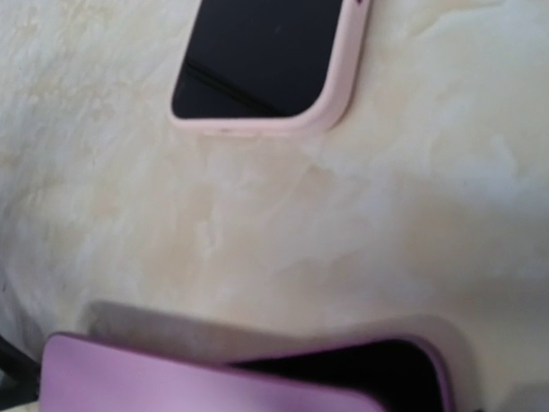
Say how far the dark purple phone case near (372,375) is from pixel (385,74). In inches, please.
3.4 inches.
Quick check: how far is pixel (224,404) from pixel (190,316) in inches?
1.8 inches.
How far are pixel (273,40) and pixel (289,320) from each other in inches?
3.5 inches.
